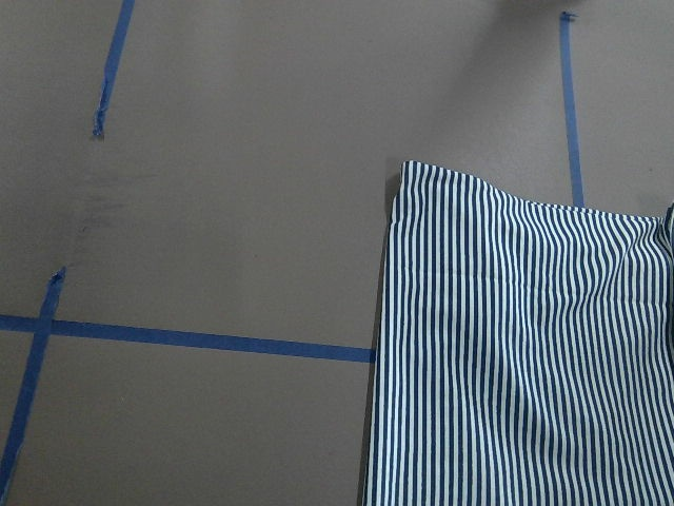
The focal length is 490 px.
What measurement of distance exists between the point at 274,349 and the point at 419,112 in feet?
0.77

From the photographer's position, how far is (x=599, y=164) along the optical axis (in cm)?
43.1

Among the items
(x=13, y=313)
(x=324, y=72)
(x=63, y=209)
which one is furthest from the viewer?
(x=324, y=72)

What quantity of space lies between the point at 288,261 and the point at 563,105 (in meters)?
0.29

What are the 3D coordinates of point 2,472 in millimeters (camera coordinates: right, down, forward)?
(-209, 135, 303)

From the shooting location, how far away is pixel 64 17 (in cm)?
40.4

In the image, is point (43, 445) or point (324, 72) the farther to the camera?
point (324, 72)

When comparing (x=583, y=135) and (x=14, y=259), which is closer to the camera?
(x=14, y=259)

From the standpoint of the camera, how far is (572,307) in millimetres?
385

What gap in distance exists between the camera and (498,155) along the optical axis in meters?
0.42

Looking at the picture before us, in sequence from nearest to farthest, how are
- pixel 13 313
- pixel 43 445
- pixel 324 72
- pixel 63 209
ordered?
pixel 43 445 < pixel 13 313 < pixel 63 209 < pixel 324 72

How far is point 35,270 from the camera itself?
34.2 cm

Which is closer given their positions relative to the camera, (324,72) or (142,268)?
(142,268)

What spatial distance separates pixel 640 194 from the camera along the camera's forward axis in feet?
1.41

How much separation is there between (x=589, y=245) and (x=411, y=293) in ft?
0.51

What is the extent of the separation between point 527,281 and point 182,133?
0.29 meters

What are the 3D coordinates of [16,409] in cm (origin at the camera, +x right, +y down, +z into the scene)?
(-20.7, 9.9, 31.5)

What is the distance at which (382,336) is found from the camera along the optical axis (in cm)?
35.5

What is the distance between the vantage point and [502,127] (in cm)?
42.9

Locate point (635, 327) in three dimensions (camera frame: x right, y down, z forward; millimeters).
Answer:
(236, 57, 388)

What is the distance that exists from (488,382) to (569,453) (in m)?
0.07

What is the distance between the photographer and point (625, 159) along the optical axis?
0.44 meters

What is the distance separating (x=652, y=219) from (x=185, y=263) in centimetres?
38.7
